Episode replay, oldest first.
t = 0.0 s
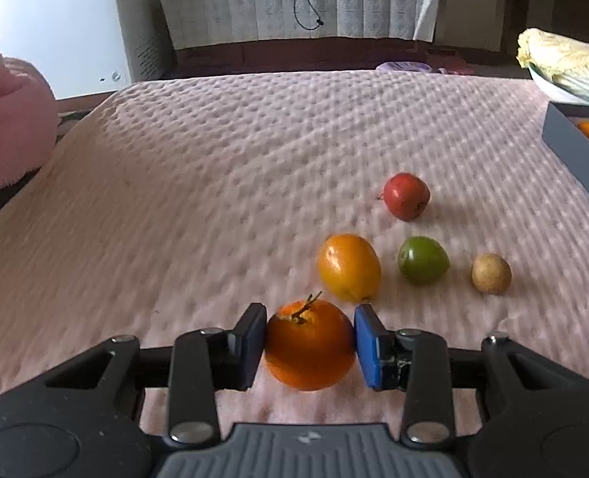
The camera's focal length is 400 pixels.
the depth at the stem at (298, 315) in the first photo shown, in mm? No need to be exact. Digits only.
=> 149
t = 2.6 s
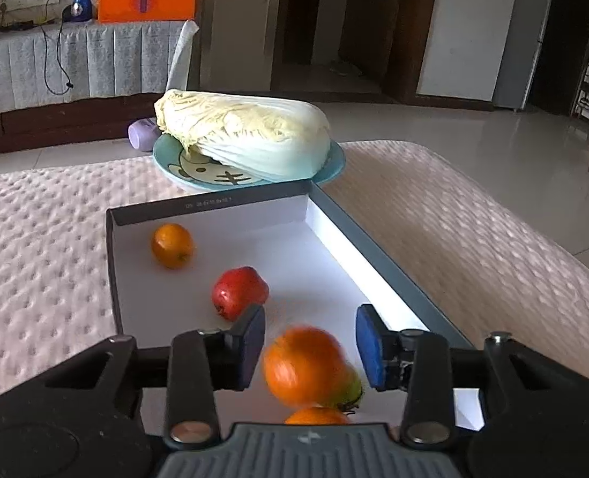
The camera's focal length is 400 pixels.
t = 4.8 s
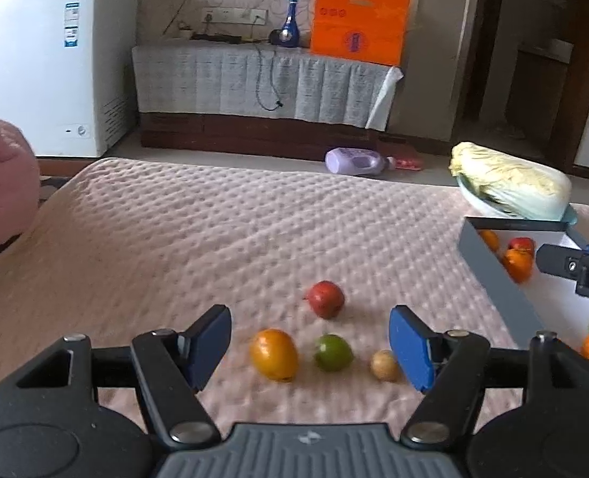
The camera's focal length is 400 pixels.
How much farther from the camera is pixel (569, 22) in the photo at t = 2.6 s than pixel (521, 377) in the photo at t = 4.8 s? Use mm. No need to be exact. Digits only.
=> 2534
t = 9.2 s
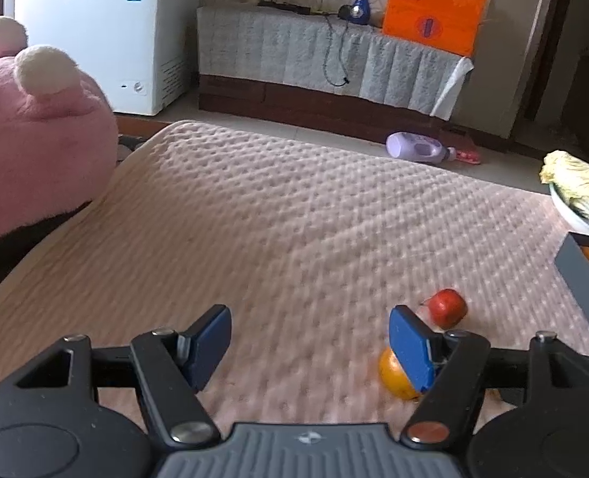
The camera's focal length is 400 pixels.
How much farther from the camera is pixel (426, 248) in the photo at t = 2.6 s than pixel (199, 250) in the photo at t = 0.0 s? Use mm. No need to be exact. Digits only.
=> 98
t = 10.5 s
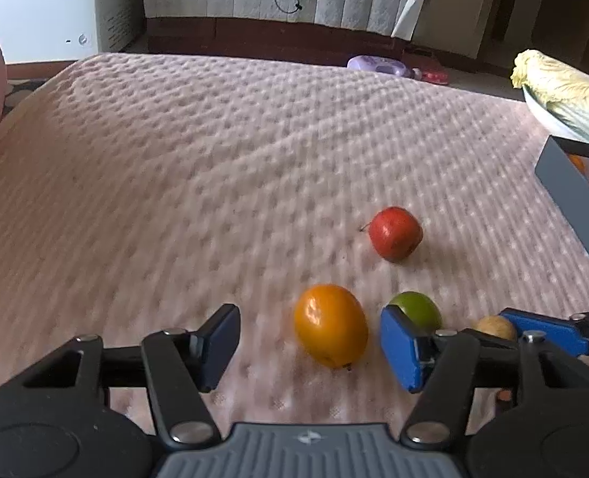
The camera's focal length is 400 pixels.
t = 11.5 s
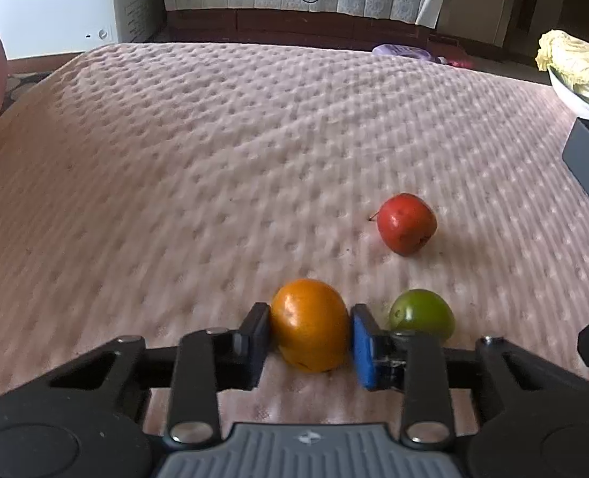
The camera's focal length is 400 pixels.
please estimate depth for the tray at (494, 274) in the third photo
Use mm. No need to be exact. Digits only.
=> 367
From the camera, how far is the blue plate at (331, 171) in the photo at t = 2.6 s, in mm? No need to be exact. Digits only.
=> 400
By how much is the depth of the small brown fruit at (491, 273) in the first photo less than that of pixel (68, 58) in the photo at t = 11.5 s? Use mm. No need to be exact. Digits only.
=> 217
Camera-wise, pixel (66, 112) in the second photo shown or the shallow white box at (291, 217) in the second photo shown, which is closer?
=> shallow white box at (291, 217) in the second photo shown
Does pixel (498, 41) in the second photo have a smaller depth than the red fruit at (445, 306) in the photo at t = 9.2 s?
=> no
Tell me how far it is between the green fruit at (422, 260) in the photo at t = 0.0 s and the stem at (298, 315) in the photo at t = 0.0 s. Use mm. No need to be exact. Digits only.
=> 97
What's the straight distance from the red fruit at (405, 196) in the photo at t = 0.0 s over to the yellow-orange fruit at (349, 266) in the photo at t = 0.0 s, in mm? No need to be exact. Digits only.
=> 78
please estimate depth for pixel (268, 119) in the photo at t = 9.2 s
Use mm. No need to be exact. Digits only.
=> 1823
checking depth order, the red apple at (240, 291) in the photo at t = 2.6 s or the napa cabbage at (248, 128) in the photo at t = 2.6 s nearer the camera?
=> red apple
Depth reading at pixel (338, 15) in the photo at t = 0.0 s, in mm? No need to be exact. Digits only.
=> 1513
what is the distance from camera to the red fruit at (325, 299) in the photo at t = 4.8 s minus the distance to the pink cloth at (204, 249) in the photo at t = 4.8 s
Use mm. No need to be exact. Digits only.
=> -77
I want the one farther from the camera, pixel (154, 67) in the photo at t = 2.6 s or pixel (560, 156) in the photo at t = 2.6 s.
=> pixel (560, 156) in the photo at t = 2.6 s
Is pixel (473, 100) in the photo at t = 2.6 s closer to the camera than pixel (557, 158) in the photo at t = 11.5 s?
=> no
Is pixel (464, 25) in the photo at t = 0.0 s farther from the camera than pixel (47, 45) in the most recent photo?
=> yes
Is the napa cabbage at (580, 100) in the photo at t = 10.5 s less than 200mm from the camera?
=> no
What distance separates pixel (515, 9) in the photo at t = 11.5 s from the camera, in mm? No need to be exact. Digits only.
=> 1644
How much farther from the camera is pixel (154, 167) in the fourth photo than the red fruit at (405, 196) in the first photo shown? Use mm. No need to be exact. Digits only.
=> 177
